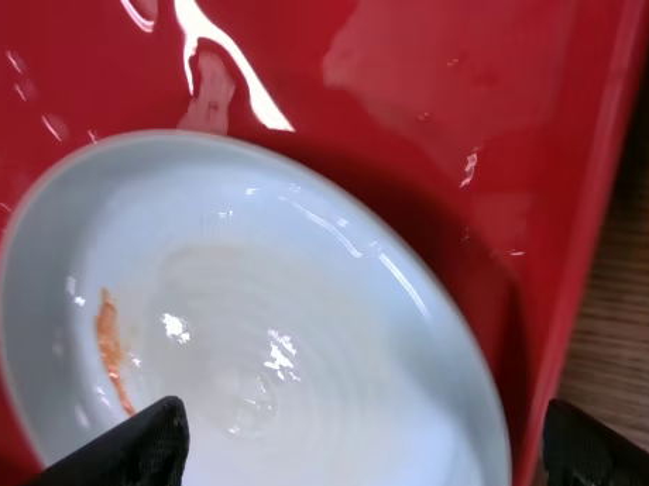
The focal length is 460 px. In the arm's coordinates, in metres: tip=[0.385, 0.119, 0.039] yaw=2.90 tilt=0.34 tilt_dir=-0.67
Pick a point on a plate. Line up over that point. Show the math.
Plate: pixel (181, 238)
Spot straight below the gripper: (410, 329)
Error right in the image ≈ -0.079 m
Error up in the image ≈ 0.021 m
Image right, in the arm's axes = (cos(yaw), sin(yaw)) = (cos(2.90), sin(2.90)) = (-0.971, 0.239)
Image up, in the arm's axes = (-sin(yaw), cos(yaw)) = (-0.239, -0.971)
Move = error right × image right + error up × image up = -0.079 × (-0.971, 0.239) + 0.021 × (-0.239, -0.971) = (0.072, -0.039) m
New position = tip + move = (0.385, 0.119) + (0.072, -0.039) = (0.457, 0.080) m
Distance to move = √(0.072² + (-0.039)²) = 0.082 m
Already lined up (within 0.02 m)? 0.082 ≥ 0.02, so no
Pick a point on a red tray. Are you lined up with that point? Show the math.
Red tray: pixel (447, 103)
Spot straight below the gripper: (410, 329)
Error right in the image ≈ 0.007 m
Error up in the image ≈ 0.064 m
Image right, in the arm's axes = (cos(yaw), sin(yaw)) = (cos(2.90), sin(2.90)) = (-0.971, 0.239)
Image up, in the arm's axes = (-sin(yaw), cos(yaw)) = (-0.239, -0.971)
Move = error right × image right + error up × image up = 0.007 × (-0.971, 0.239) + 0.064 × (-0.239, -0.971) = (-0.022, -0.060) m
New position = tip + move = (0.385, 0.119) + (-0.022, -0.060) = (0.363, 0.059) m
Distance to move = √((-0.022)² + (-0.060)²) = 0.064 m
Lined up (within 0.02 m)? 0.064 ≥ 0.02, so no
